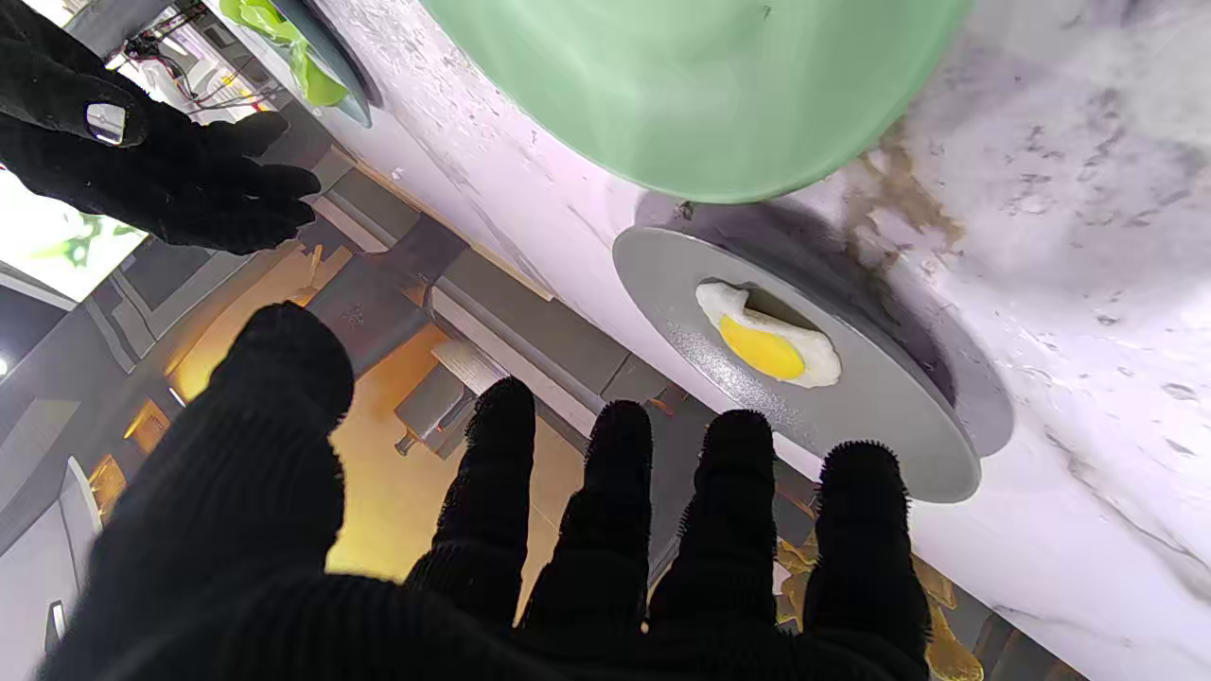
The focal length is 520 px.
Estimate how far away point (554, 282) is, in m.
0.569
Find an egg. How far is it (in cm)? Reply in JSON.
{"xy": [788, 351], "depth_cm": 23.1}
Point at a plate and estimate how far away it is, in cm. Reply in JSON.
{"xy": [885, 405], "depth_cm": 20.3}
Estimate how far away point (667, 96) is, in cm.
14.4
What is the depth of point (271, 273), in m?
0.855
